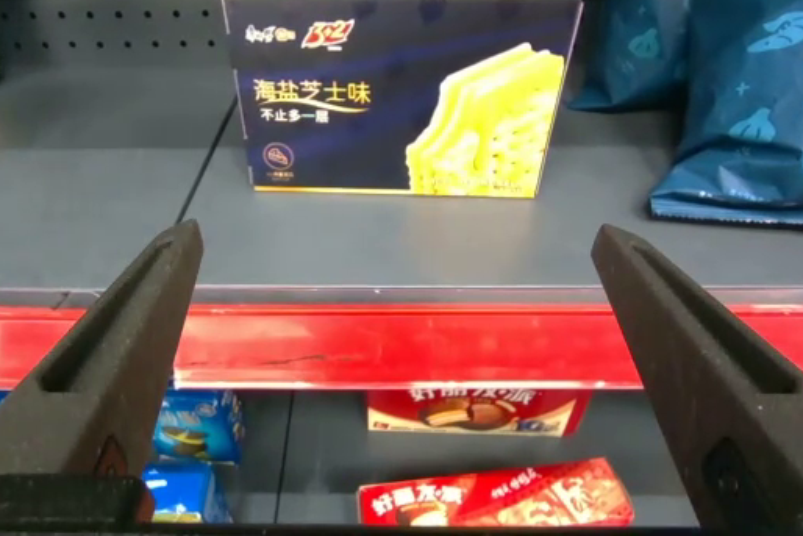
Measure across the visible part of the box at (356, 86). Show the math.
Real size ≈ 18.1 cm
Edge pixels: (236, 84), (559, 90)
Size in the image = sqrt((559 - 236)^2 + (90 - 84)^2) = 323 px
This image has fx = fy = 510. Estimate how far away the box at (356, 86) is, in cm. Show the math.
Depth = focal length * real size / size in the image = 510 * 18.1 / 323 = 28.6 cm
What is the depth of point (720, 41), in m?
0.304
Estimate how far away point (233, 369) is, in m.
0.252
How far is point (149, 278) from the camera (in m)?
0.101
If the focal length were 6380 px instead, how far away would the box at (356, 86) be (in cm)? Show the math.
Depth = focal length * real size / size in the image = 6380 * 18.1 / 323 = 357.5 cm
